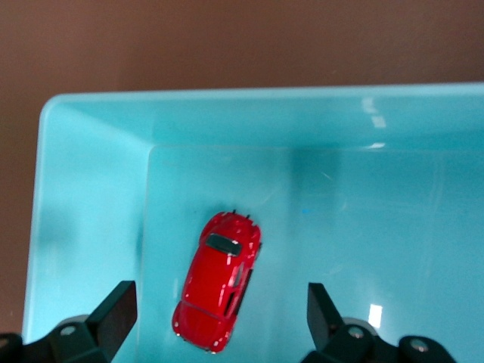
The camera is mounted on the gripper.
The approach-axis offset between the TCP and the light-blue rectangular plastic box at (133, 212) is 94 millimeters.
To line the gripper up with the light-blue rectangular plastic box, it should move 84 millimeters to the left and 24 millimeters up.
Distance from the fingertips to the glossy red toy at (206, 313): 70 millimeters.
